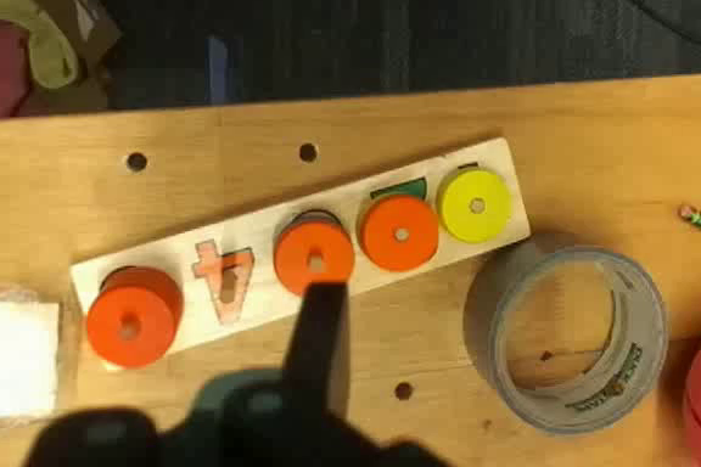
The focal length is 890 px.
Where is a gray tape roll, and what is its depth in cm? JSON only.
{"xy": [572, 408], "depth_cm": 44.2}
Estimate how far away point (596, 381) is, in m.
0.460
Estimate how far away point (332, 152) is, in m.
0.436
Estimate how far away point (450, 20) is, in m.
1.363
